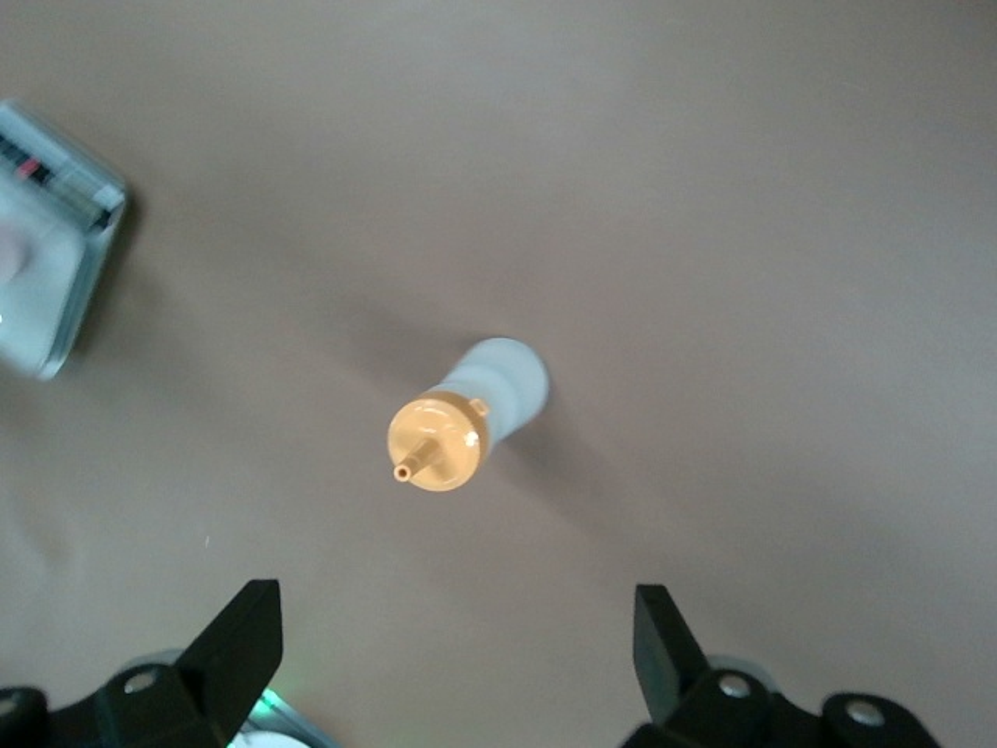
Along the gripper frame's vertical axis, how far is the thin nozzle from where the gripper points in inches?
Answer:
Up: 0.1 inches
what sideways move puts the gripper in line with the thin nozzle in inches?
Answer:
Left: 1.1 inches
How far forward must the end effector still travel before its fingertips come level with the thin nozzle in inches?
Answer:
Approx. 5.9 inches
